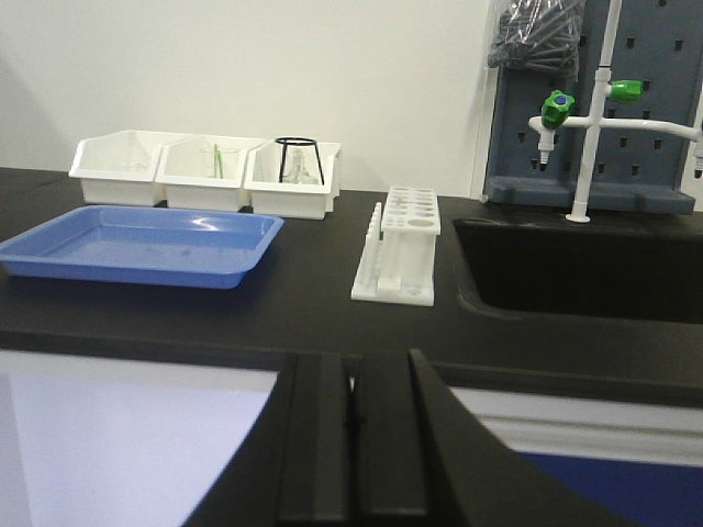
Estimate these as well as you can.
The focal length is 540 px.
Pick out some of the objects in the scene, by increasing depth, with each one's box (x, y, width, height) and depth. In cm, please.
1. white test tube rack: [350, 187, 90, 119], 66.7 cm
2. blue plastic tray: [0, 206, 283, 83], 81.4 cm
3. white plastic bin: [244, 141, 97, 79], 97.0 cm
4. white lab faucet: [528, 0, 175, 223], 97.8 cm
5. black sink: [454, 220, 249, 104], 102.0 cm
6. clear plastic bag: [487, 0, 98, 78], 103.1 cm
7. gray pegboard: [484, 0, 219, 214], 105.2 cm
8. white plastic bin: [69, 130, 122, 76], 110.9 cm
9. white plastic bin: [156, 135, 110, 77], 112.4 cm

